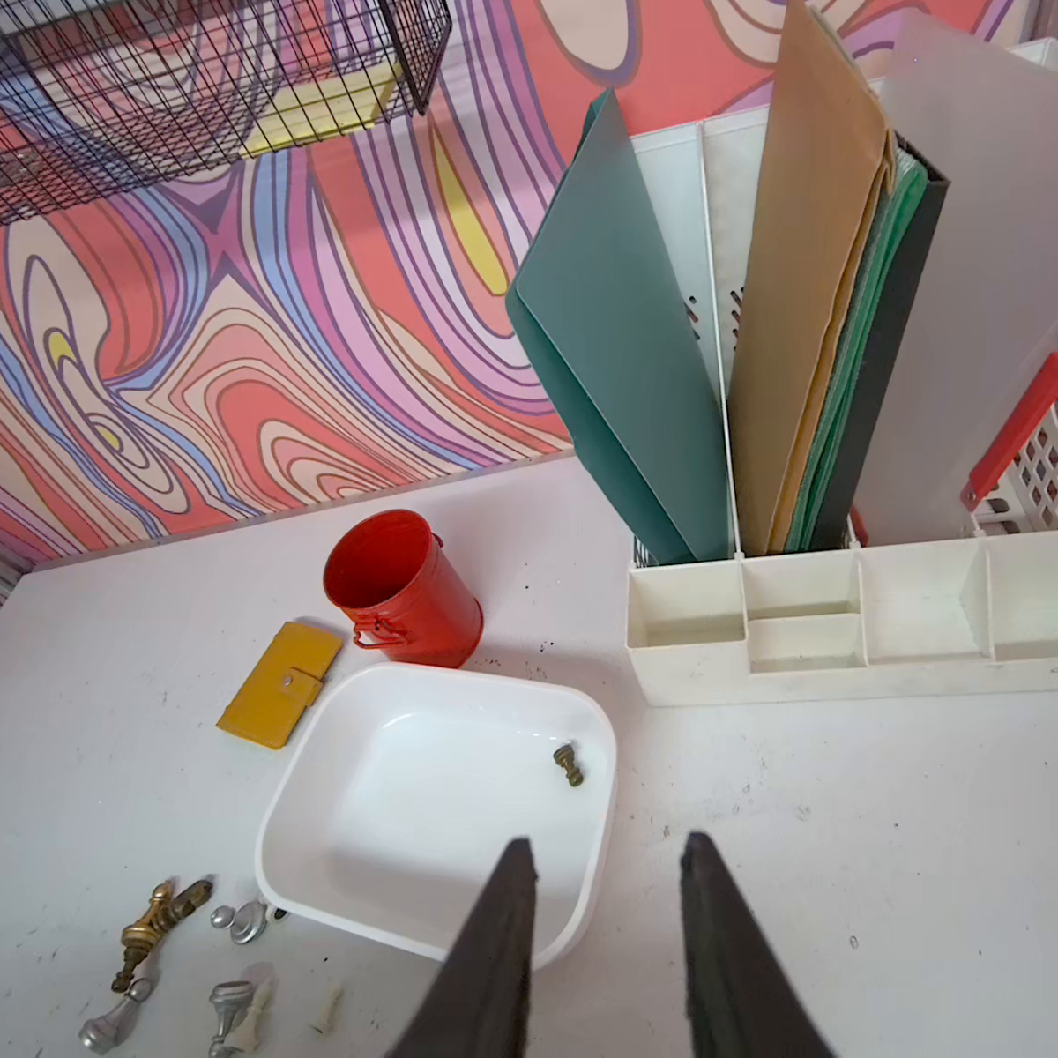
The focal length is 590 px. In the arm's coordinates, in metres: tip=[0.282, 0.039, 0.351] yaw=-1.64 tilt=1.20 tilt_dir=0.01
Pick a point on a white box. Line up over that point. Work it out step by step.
White box: pixel (428, 808)
Spot straight below the gripper: (725, 1030)
Error right in the picture: about -0.219 m
Error up in the picture: about 0.130 m
Picture right, in the arm's axes = (cos(yaw), sin(yaw)) = (cos(-1.64), sin(-1.64)) = (-0.069, -0.998)
Picture up, in the arm's axes = (-sin(yaw), cos(yaw)) = (0.998, -0.069)
Move = error right * picture right + error up * picture up = -0.219 * (-0.069, -0.998) + 0.130 * (0.998, -0.069) = (0.145, 0.210) m
Target = tip + move = (0.282, 0.039) + (0.145, 0.210) = (0.427, 0.249) m
Length of the move = sqrt(0.145^2 + 0.210^2) = 0.255 m
Lined up before moving (within 0.02 m)? 0.255 >= 0.02, so no
